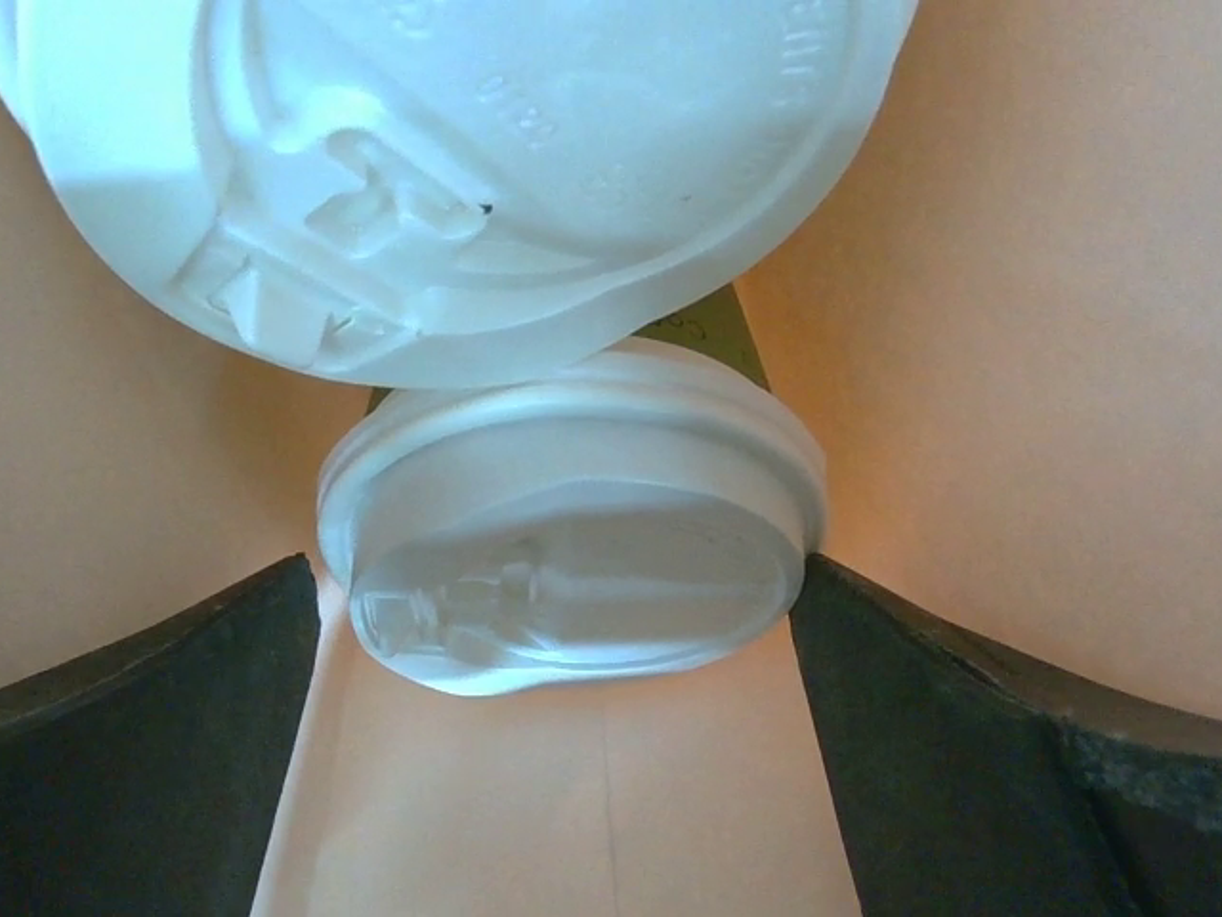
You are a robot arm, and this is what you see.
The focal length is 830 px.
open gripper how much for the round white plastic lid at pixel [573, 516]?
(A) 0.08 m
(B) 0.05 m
A
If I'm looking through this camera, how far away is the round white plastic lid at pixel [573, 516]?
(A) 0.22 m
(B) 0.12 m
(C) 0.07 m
B
